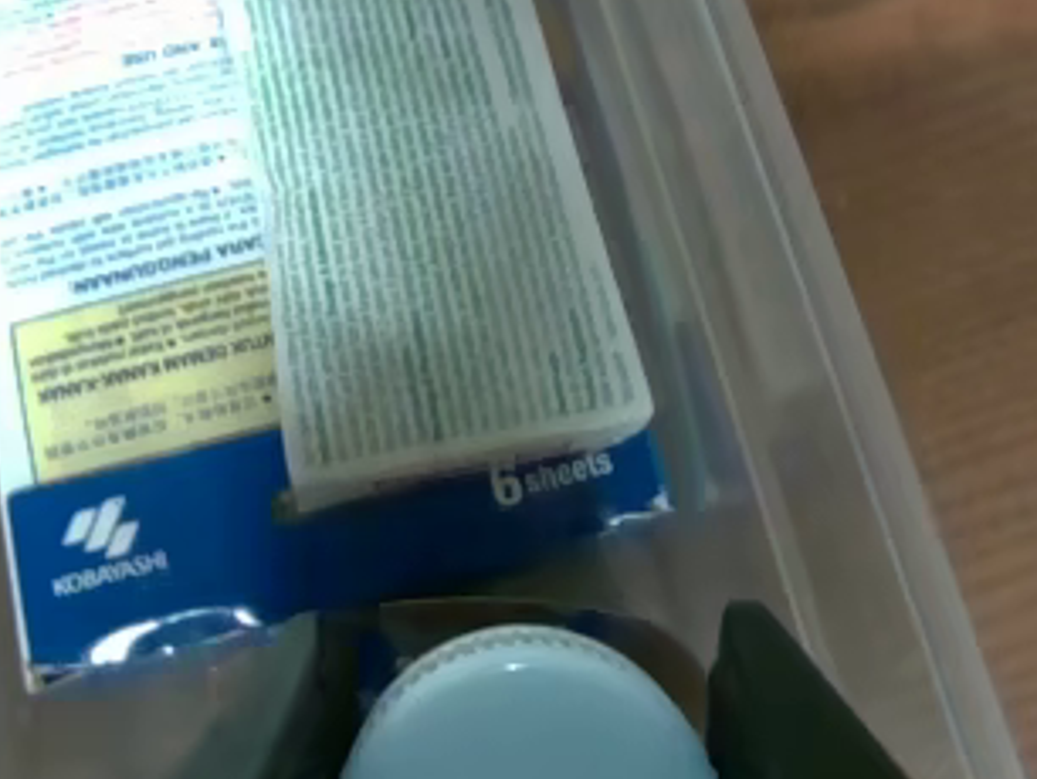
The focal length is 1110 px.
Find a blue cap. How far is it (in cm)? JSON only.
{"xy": [530, 773], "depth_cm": 7.8}
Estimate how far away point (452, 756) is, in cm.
7.9
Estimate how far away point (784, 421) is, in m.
0.208
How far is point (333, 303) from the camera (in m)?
0.155
